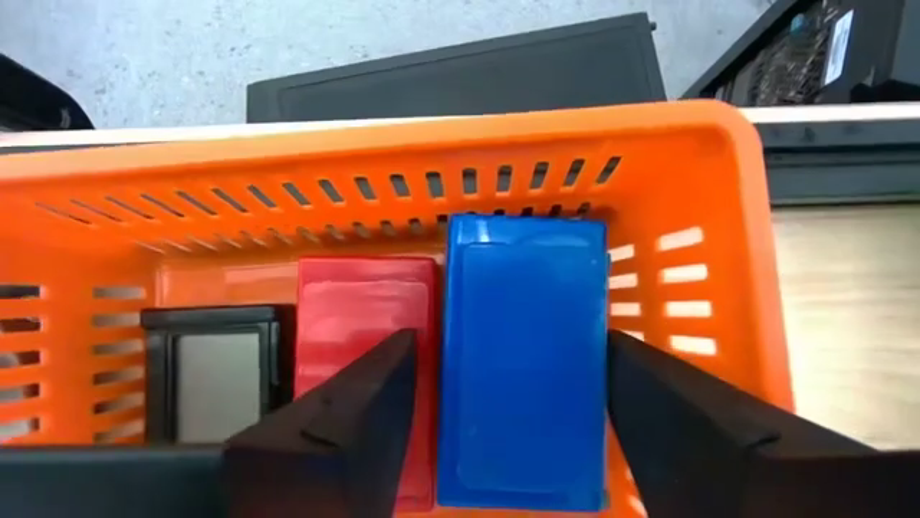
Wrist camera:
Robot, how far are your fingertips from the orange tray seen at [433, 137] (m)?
0.054 metres
